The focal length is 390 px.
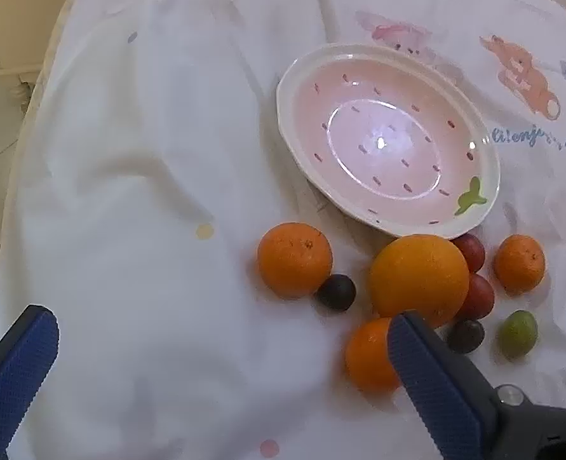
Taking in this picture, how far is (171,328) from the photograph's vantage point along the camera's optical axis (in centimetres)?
19.1

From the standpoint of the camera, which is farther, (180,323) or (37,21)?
(37,21)

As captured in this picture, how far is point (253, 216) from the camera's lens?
0.808ft

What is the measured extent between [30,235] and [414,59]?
0.360m

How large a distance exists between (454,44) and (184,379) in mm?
445

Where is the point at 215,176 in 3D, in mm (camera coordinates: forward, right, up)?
(245, -43, 34)

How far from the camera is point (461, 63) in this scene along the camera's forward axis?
0.383m

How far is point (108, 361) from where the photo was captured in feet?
0.582

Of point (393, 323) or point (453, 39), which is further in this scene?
point (453, 39)

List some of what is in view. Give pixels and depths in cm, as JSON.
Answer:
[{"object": "white printed cloth", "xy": [207, 96], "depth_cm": 28.2}, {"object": "pink dotted plate", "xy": [470, 210], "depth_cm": 27.7}]

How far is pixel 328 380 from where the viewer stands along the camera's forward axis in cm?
20.9

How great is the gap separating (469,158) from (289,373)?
0.240m

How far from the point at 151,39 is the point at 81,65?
6.8 cm

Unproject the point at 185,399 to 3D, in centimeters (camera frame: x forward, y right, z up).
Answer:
(17.7, -4.5, -8.5)

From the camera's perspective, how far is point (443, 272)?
8.42 inches

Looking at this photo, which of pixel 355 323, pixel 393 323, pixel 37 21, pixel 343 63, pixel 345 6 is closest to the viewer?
pixel 393 323

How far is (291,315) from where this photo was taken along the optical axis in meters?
0.222

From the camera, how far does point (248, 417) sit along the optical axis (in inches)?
7.13
